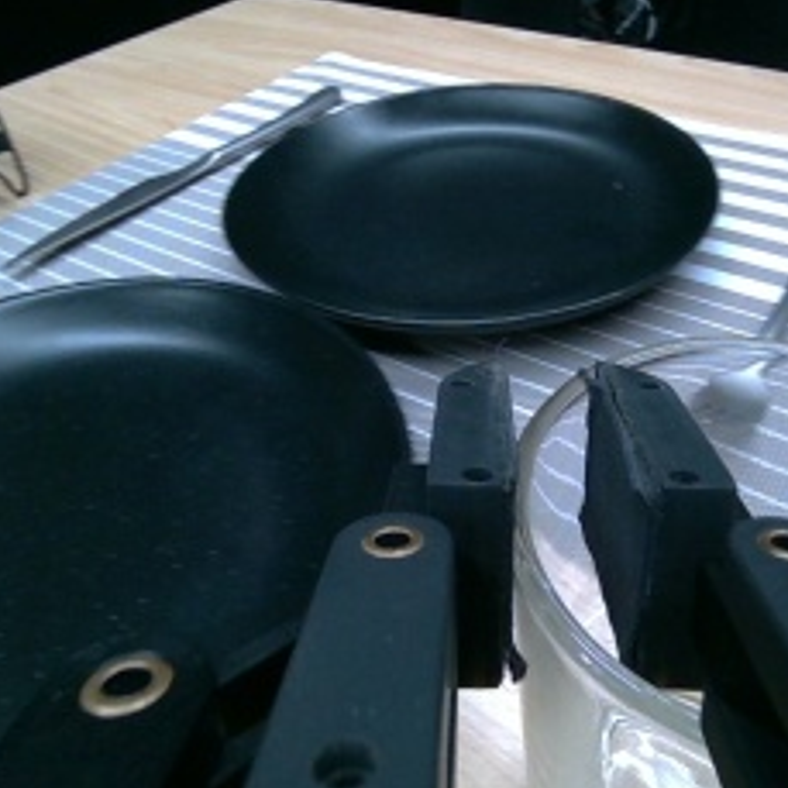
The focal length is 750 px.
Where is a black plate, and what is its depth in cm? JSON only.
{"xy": [476, 208], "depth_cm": 34.4}
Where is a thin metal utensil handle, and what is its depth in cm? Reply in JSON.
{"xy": [142, 194], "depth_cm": 37.9}
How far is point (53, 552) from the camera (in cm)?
20.6
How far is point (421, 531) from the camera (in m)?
0.074
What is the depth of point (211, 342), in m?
0.253
